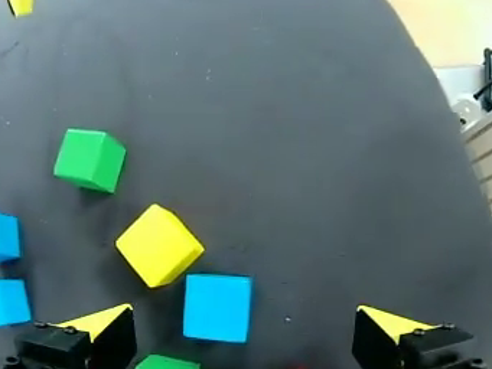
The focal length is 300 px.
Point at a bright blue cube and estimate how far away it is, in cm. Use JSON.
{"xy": [218, 300], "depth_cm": 13.5}
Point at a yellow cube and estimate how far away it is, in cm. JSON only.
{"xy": [157, 244], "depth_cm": 14.2}
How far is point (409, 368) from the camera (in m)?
0.064
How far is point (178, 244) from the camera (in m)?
0.141
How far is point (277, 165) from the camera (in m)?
0.179
